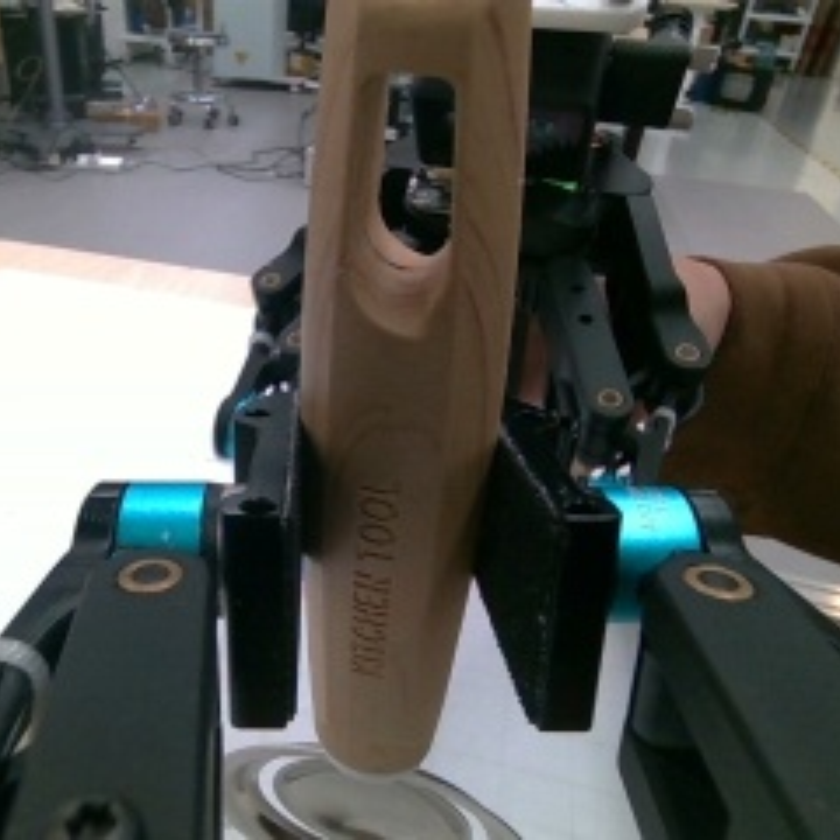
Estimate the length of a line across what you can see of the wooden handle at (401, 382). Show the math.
True span: about 2.3 cm
Edge pixels: (304, 375), (502, 391)
Apparent span = sqrt((502 - 304)^2 + (391 - 375)^2) = 199 px
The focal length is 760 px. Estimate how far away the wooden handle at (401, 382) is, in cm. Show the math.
Depth = focal length * true span / apparent span = 760 * 2.3 / 199 = 8.8 cm
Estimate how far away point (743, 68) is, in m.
4.692
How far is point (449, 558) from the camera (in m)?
0.094
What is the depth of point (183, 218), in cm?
277.2
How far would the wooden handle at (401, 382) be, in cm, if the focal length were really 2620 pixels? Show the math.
Depth = focal length * true span / apparent span = 2620 * 2.3 / 199 = 30.3 cm
